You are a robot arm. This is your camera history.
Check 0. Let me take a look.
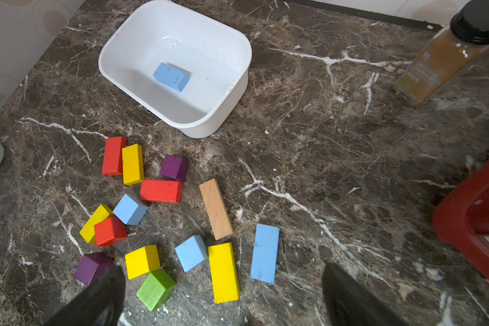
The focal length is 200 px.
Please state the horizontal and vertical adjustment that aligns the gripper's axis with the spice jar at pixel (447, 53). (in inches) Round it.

9 in right and 3 in up

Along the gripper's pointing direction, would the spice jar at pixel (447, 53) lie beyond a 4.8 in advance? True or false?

true

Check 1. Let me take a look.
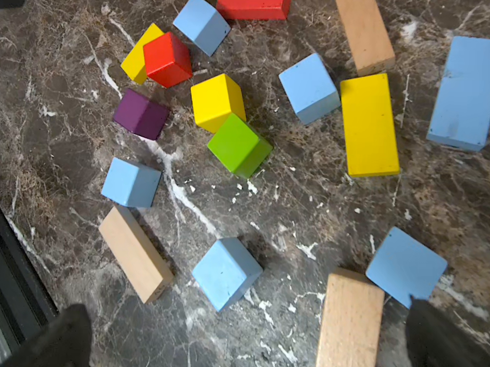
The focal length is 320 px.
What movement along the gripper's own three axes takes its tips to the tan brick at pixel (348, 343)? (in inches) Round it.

2 in right, 3 in down and 2 in forward

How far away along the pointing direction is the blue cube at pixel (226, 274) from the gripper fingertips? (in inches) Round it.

3 in

